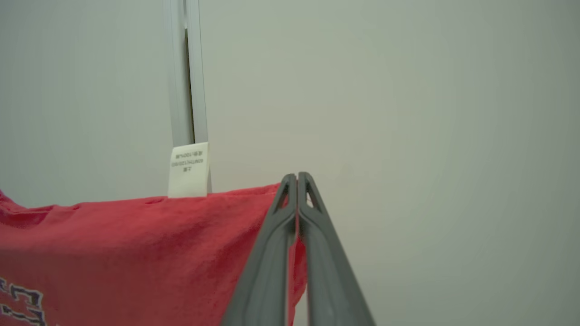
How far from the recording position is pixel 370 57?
0.440 m

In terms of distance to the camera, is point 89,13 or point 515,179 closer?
point 515,179

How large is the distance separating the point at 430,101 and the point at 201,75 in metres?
0.474

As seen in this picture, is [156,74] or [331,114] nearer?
[331,114]

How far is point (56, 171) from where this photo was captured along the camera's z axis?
1.731 feet

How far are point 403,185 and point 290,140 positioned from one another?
0.785 feet

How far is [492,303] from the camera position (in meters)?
0.419

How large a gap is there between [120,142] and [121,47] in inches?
8.79

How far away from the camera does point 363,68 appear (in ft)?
1.450

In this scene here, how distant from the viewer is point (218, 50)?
18.69 inches

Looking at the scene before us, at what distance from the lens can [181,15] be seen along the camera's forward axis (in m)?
0.488

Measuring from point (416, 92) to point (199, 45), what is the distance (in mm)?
462

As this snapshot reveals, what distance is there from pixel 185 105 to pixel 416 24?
1.663 ft

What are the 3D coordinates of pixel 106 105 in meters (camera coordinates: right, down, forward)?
(-0.429, -0.134, 0.512)

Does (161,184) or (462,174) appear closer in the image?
(462,174)

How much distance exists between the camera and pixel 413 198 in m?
0.432

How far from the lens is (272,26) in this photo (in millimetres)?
460

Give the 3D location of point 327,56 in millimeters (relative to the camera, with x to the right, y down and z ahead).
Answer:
(79, -214, 449)

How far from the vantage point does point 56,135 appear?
1.725ft

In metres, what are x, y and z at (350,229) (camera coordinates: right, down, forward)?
(0.123, 0.134, 0.447)

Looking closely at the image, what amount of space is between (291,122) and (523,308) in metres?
0.598
